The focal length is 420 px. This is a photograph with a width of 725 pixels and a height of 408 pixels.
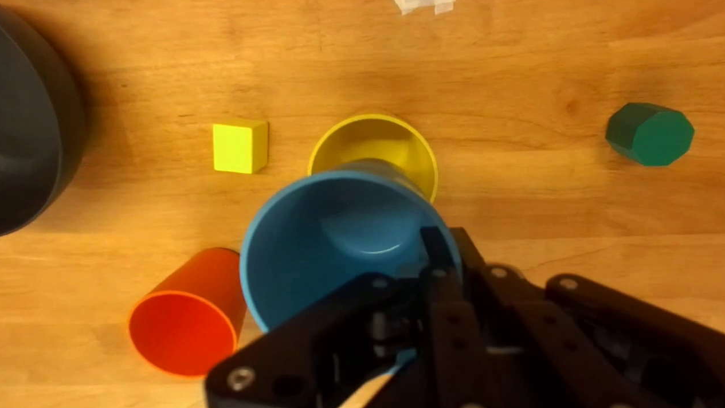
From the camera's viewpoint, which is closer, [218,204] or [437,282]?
[437,282]

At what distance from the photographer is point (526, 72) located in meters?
0.301

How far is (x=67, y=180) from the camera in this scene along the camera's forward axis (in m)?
0.292

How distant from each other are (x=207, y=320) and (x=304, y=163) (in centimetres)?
15.5

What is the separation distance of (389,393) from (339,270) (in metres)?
0.132

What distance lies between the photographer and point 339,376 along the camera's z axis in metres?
0.106

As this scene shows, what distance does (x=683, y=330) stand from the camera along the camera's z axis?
3.90 inches

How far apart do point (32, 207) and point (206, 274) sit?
12.8 cm

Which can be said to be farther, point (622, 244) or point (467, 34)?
point (622, 244)

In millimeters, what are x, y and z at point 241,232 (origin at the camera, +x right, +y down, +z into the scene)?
(-103, 24, 359)

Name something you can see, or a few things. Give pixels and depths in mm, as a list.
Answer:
- bowl (57,115): 259 mm

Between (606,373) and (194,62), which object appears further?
(194,62)

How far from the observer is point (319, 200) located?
21.7cm

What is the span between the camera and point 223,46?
302mm

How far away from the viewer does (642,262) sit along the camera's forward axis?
0.357 metres

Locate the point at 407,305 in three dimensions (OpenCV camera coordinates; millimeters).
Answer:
(13, 29, 121)

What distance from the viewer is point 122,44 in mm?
304

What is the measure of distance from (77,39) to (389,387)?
1.115 ft
